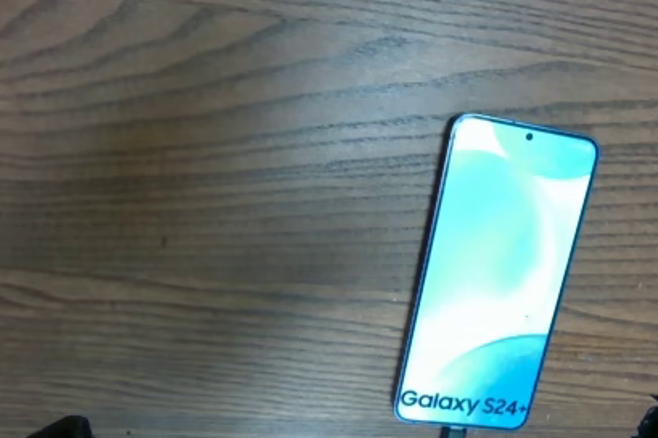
> width check, the phone vs 110 mm: is it wider
1) Yes
2) No
2
> what length is the phone
1) 156 mm
2) 324 mm
1
> depth from camera for the phone
1) 248 mm
2) 66 mm
3) 128 mm
4) 478 mm
1
